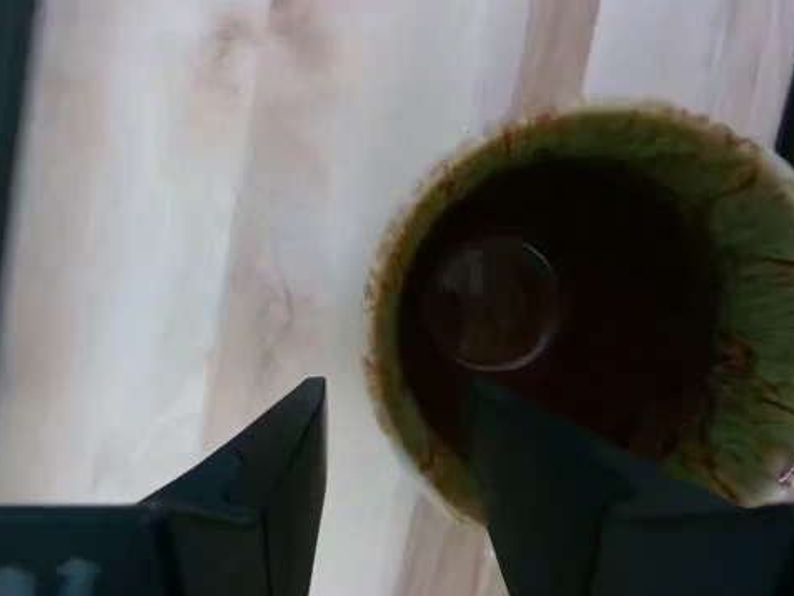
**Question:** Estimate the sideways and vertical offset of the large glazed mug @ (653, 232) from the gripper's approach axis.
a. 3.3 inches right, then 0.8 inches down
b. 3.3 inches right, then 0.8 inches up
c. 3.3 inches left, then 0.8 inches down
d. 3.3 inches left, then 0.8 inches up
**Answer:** b

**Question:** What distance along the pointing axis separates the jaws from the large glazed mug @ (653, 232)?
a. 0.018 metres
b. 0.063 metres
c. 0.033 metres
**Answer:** b

